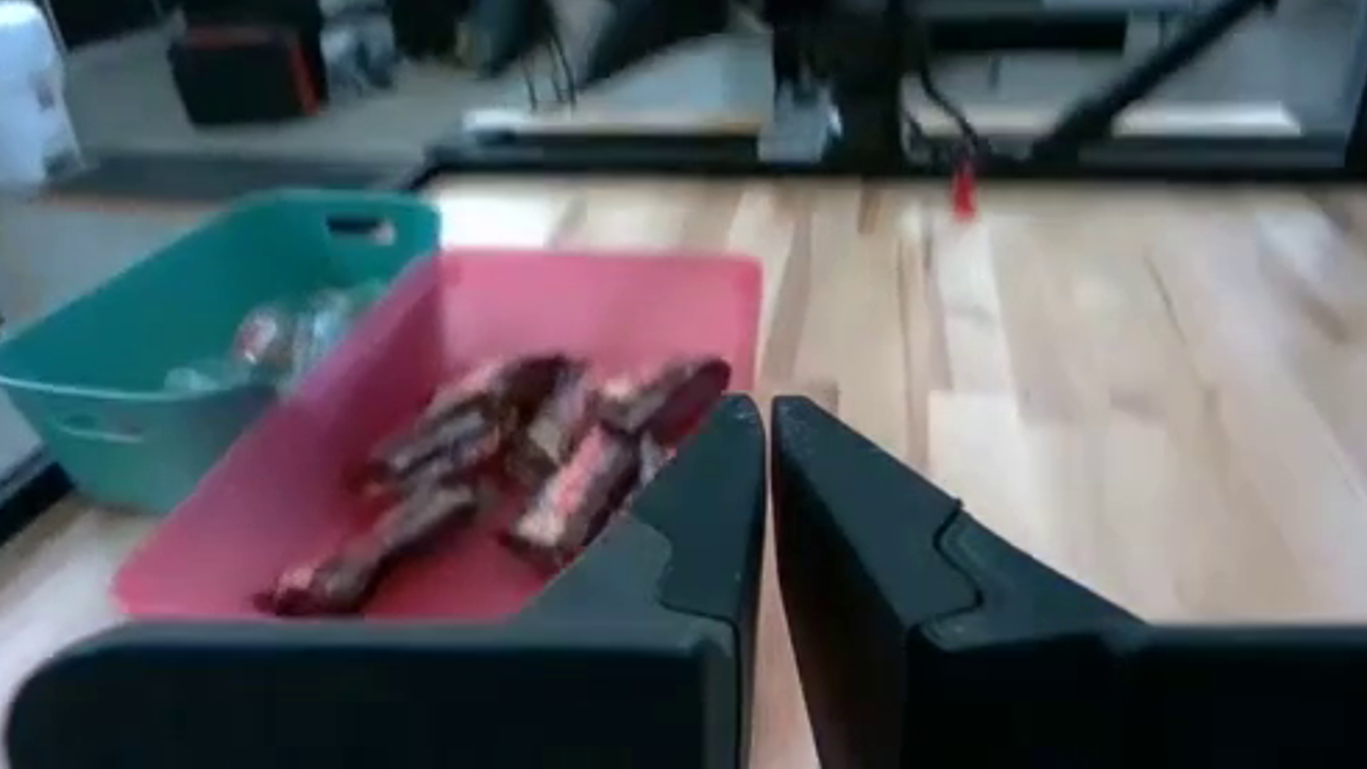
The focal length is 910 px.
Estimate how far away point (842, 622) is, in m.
0.073
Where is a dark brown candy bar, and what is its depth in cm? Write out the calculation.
Position in the image: (574, 502)
Endpoints: (530, 555), (625, 442)
Apparent size = √((625 - 530)² + (555 - 442)²) = 148 px
True size ≈ 6.3 cm
Depth = focal length · true size / apparent size = 910 · 6.3 / 148 = 38.7 cm
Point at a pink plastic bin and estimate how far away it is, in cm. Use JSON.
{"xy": [630, 310], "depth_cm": 48.4}
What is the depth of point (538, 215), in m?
0.699
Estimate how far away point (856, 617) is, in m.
0.070
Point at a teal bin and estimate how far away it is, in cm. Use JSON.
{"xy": [135, 436], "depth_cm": 37.1}
